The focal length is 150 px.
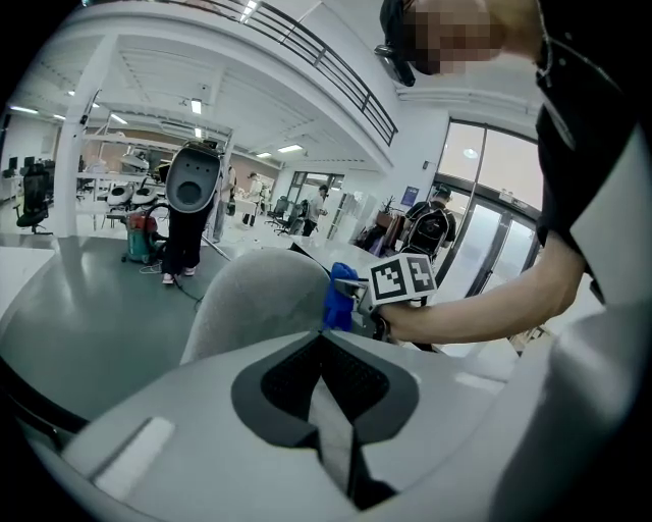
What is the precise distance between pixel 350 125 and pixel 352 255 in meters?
2.60

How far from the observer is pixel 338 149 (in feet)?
11.32

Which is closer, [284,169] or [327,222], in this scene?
[327,222]

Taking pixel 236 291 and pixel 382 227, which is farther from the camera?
pixel 382 227

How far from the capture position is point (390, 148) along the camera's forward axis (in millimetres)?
3248

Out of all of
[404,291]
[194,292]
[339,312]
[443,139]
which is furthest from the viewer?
[443,139]

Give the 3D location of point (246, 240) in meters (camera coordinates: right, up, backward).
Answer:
(-1.683, 0.466, -3.140)

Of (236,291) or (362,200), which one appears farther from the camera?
(362,200)

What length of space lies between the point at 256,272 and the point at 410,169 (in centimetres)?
406.9

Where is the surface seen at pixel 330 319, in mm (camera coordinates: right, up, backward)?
(17, -140, -357)

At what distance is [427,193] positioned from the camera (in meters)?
2.79

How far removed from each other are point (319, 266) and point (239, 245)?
114.55 inches

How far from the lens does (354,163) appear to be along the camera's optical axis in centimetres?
394.6

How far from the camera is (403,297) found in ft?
0.60

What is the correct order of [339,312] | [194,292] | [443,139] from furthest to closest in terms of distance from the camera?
[443,139], [194,292], [339,312]

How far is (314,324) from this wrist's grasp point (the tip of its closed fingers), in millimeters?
300

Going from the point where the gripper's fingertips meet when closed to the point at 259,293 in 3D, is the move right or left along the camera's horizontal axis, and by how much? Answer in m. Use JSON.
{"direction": "left", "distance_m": 0.131}

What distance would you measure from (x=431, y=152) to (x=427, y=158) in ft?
0.63

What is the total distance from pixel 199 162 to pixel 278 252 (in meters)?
1.05

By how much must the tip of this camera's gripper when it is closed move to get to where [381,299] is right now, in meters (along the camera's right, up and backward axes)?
(0.074, 0.000, -0.097)

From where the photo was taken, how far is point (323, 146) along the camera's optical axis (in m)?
3.52

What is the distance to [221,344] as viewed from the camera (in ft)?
0.71

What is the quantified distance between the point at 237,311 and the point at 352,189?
175.13 inches

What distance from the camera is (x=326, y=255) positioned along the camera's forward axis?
0.66m

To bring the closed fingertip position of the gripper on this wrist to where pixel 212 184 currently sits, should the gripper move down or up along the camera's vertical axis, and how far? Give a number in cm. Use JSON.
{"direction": "up", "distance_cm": 55.7}

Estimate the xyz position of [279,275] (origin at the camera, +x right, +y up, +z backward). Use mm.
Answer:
(-90, -30, -309)

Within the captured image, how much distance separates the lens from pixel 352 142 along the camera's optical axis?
2433 mm
